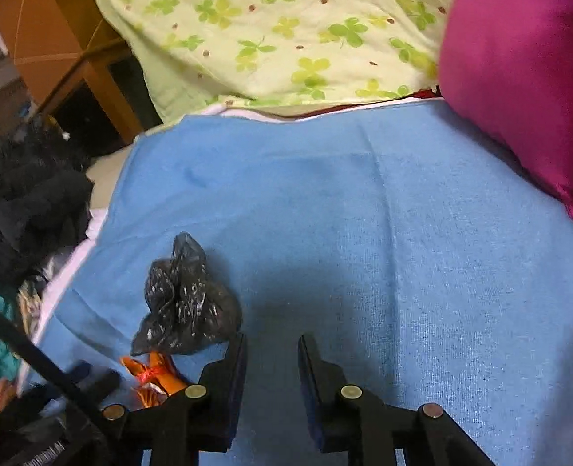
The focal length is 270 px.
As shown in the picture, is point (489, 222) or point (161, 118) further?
point (161, 118)

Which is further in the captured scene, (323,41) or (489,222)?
(323,41)

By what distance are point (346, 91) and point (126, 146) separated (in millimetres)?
715

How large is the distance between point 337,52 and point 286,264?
586 millimetres

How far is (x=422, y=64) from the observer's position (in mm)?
499

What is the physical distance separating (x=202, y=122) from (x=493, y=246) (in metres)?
0.507

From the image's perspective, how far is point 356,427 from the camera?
58 mm

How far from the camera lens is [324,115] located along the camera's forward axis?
486mm

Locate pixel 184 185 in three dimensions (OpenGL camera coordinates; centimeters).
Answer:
(-17.5, 8.7, -44.7)

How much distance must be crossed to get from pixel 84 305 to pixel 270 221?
11.65 inches

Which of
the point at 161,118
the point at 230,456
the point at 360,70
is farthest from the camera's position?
the point at 161,118

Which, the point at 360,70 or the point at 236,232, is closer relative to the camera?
the point at 236,232

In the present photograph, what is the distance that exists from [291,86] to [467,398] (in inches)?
25.65

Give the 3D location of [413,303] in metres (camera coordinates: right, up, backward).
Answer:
(0.086, -0.044, -0.165)

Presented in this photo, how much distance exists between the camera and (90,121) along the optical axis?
28.36 inches

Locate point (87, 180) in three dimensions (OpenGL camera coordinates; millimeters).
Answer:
(-514, 157, -567)

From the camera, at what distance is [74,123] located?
0.724 meters

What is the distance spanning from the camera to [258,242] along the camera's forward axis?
0.878 feet

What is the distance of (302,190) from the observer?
0.308m

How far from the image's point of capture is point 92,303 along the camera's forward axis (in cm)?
30.1

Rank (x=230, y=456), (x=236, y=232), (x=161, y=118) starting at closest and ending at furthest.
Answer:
(x=230, y=456) → (x=236, y=232) → (x=161, y=118)

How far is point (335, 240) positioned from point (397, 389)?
0.133m

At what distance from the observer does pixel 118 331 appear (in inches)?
9.69
